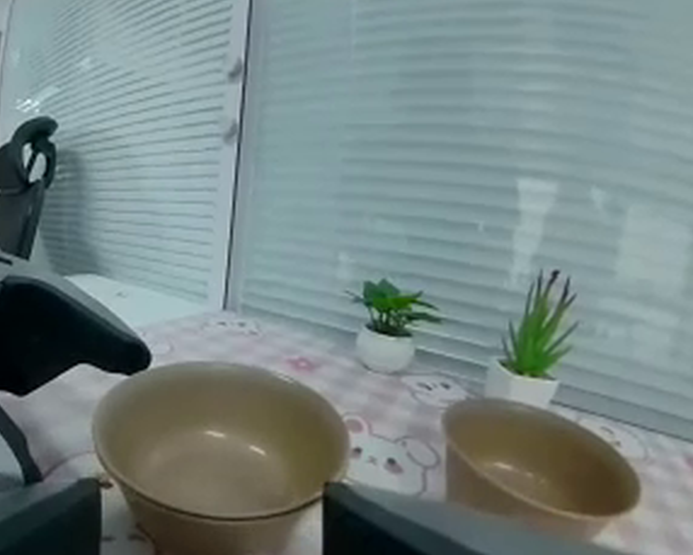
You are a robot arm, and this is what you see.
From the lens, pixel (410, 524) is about 6.7 cm away.
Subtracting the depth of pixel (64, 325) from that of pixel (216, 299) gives 39.7 cm.
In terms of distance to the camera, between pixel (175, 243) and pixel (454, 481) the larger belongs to pixel (175, 243).
